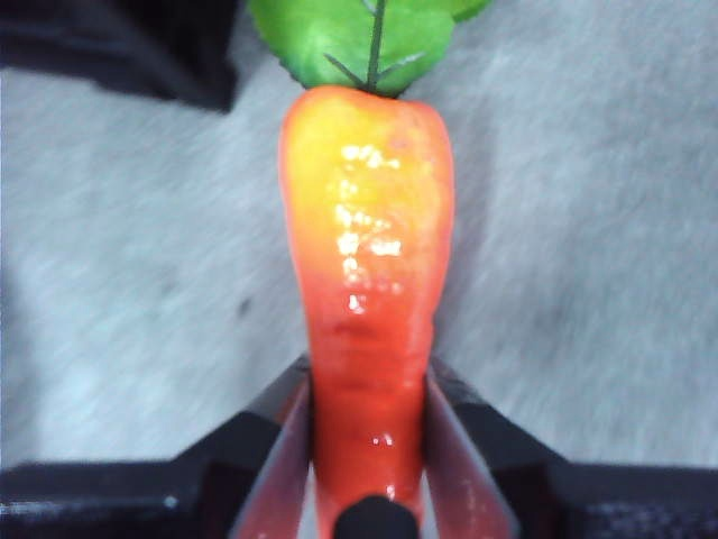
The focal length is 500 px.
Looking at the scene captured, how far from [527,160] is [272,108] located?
78 millimetres

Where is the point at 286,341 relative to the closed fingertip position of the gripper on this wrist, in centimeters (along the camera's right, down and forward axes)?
(-2.4, -0.4, 1.6)

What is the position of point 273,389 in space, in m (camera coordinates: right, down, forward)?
(-0.020, 0.026, 0.108)

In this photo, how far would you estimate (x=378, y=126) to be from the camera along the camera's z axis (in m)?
0.10

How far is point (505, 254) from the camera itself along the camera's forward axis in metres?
0.14

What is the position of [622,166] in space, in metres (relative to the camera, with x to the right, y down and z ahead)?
(0.071, -0.028, 0.141)

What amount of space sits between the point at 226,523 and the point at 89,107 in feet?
0.48

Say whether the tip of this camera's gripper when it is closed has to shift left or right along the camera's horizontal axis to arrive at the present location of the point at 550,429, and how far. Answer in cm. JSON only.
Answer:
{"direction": "right", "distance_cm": 5.0}

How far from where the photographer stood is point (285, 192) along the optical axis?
4.45 inches

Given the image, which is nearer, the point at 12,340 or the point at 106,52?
the point at 106,52

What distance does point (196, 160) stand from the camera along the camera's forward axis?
15.9cm

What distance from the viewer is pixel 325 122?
0.340ft

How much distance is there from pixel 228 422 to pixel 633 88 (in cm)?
13.7

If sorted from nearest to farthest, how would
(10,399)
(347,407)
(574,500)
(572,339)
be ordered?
(574,500) → (347,407) → (572,339) → (10,399)

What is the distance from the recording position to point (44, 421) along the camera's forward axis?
158 millimetres

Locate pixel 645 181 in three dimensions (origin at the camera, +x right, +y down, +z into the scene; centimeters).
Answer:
(7.6, -2.4, 14.0)

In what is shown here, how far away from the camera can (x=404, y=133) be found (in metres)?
0.10

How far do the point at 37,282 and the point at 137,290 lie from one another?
3.4cm

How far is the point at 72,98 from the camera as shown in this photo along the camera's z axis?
166 millimetres

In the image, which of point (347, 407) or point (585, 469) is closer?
point (585, 469)

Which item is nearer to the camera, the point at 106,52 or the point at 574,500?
the point at 574,500

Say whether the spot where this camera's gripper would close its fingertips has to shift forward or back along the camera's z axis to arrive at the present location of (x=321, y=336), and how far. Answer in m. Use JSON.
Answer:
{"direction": "back", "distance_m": 0.023}

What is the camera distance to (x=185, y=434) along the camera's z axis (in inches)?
5.97

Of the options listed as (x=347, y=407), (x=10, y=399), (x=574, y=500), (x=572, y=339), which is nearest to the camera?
(x=574, y=500)

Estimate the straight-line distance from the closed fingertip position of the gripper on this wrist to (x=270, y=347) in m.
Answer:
0.03

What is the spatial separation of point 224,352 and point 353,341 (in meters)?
0.06

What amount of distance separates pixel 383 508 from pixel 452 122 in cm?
10.4
